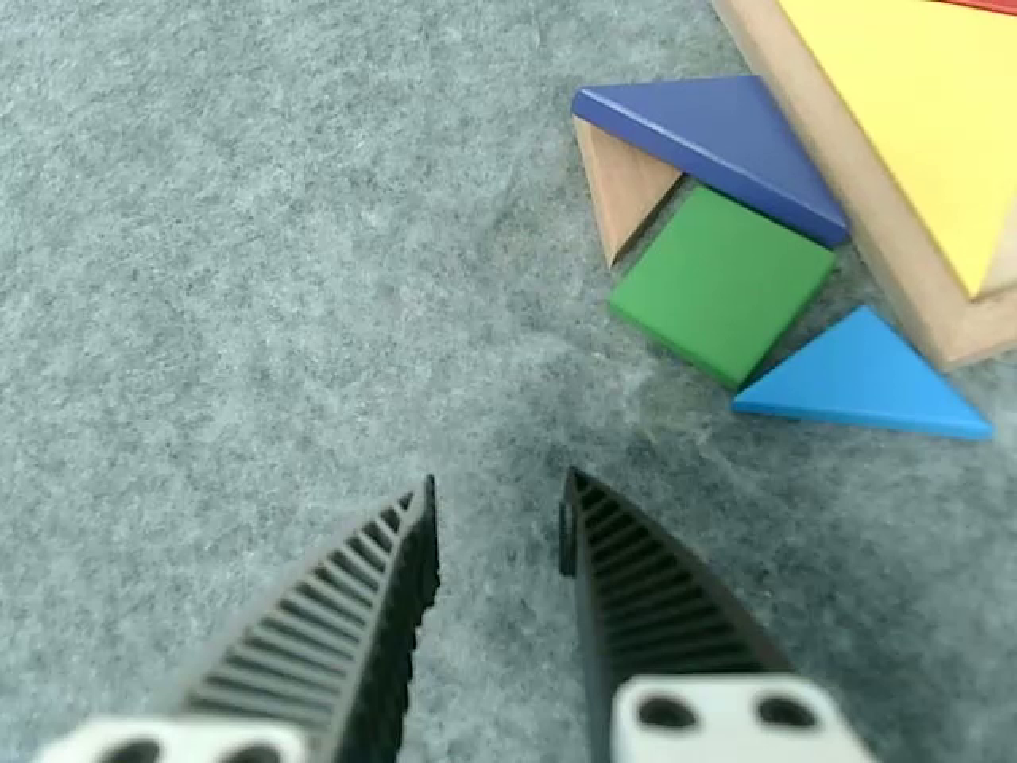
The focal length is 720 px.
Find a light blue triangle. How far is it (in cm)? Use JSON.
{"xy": [866, 380], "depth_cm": 13.5}
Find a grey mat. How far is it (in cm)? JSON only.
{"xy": [240, 239], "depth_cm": 18.6}
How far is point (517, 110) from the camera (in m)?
0.184
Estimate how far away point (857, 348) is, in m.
0.137
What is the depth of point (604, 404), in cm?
15.6
